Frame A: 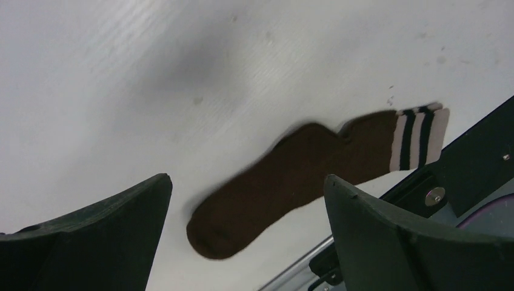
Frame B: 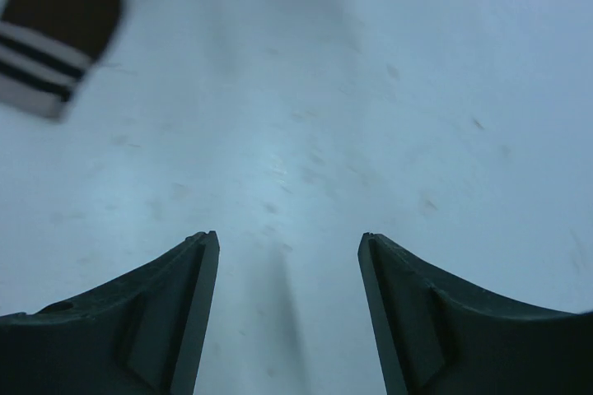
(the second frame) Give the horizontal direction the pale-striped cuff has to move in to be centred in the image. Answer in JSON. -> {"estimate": "right"}
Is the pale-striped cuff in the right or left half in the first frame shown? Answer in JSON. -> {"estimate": "right"}
